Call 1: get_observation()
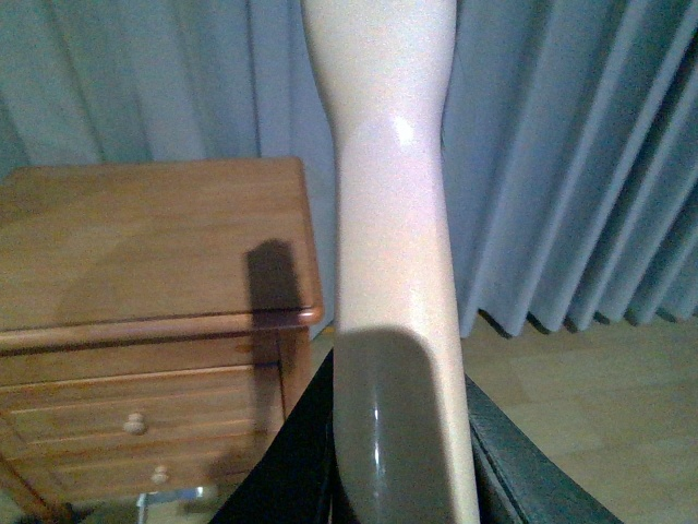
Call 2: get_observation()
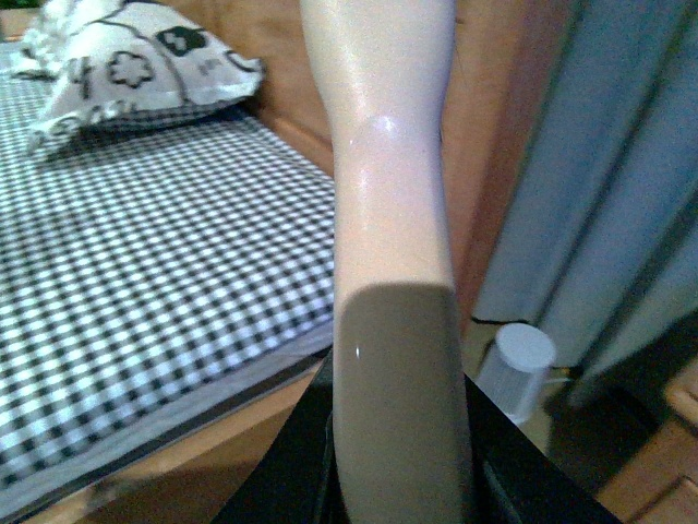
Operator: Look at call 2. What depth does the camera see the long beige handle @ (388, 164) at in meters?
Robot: 0.085 metres
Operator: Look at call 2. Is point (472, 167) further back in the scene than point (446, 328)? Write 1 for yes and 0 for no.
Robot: 1
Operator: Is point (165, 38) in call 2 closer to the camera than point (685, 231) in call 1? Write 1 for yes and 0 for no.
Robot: 1
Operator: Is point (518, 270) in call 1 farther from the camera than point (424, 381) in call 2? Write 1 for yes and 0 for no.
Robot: 1
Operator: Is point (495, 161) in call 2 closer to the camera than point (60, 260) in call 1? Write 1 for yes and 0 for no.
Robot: 1
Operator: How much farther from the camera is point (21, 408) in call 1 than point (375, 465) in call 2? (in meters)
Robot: 0.448 metres
